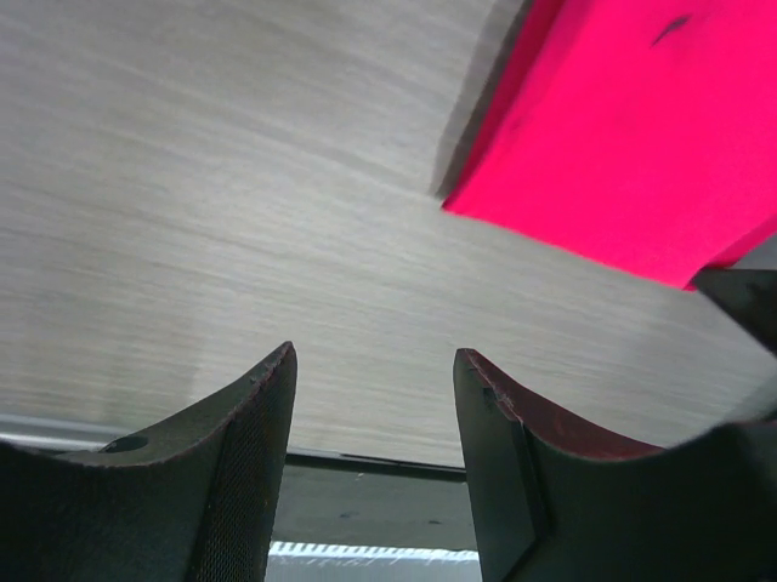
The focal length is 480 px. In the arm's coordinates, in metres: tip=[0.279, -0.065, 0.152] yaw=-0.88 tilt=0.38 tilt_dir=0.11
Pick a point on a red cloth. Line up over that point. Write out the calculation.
Red cloth: pixel (624, 150)
Where the gripper would land: (326, 195)
Offset right in the image ≈ 0.163 m
Offset up in the image ≈ 0.024 m
Image right, in the arm's axes = (cos(yaw), sin(yaw)) = (cos(-0.88), sin(-0.88)) = (0.637, -0.771)
Image up, in the arm's axes = (-sin(yaw), cos(yaw)) = (0.771, 0.637)
Move = offset right * image right + offset up * image up = 0.163 * (0.637, -0.771) + 0.024 * (0.771, 0.637) = (0.122, -0.110) m
Goal = tip + move = (0.279, -0.065) + (0.122, -0.110) = (0.401, -0.175) m
Length of the move = sqrt(0.122^2 + (-0.110)^2) = 0.164 m
Lined up before moving (within 0.02 m)? 0.164 >= 0.02, so no
